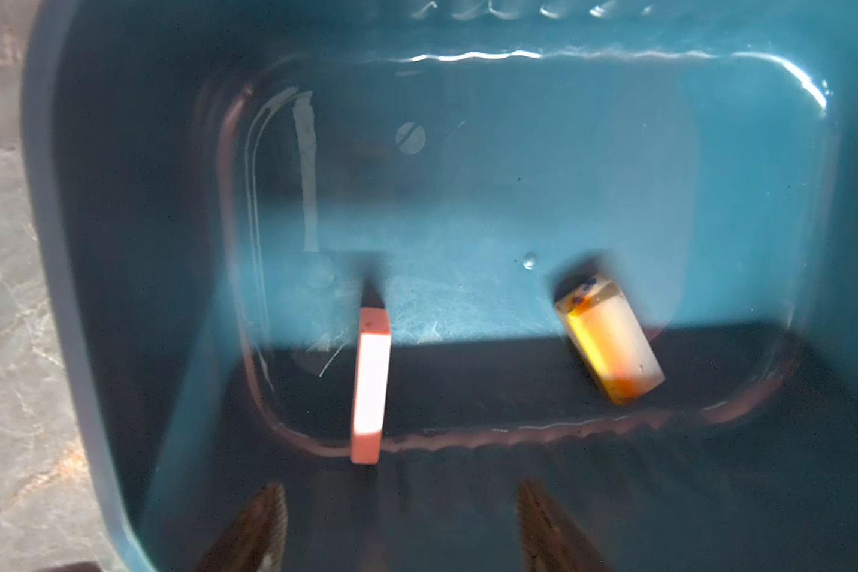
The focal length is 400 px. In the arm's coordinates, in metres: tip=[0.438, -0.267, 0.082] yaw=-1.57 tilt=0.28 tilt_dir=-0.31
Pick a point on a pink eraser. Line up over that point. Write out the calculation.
Pink eraser: pixel (374, 344)
Spot straight below the gripper: (389, 409)
Error right in the image ≈ -0.004 m
Error up in the image ≈ 0.022 m
Image right, in the arm's axes = (cos(yaw), sin(yaw)) = (cos(-1.57), sin(-1.57)) = (0.001, -1.000)
Image up, in the arm's axes = (-sin(yaw), cos(yaw)) = (1.000, 0.001)
Move = error right * image right + error up * image up = -0.004 * (0.001, -1.000) + 0.022 * (1.000, 0.001) = (0.022, 0.004) m
Target = tip + move = (0.438, -0.267) + (0.022, 0.004) = (0.460, -0.263) m
Length of the move = sqrt(0.022^2 + 0.004^2) = 0.022 m
Lined up to begin with (within 0.02 m)? 0.022 >= 0.02, so no
